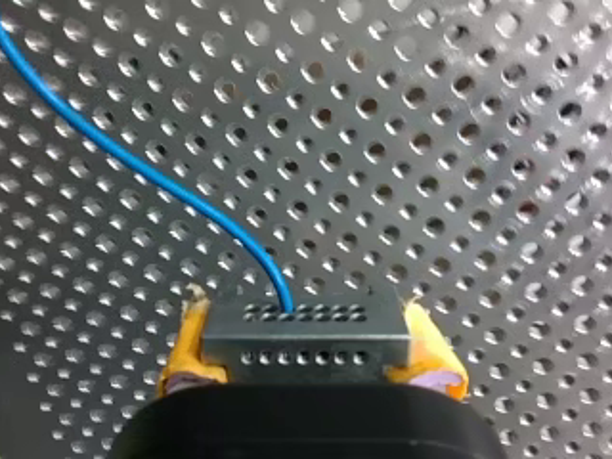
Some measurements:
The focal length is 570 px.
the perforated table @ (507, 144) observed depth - 25.0 centimetres.
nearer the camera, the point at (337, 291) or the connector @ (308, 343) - The connector @ (308, 343).
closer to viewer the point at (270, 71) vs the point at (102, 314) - The point at (270, 71).
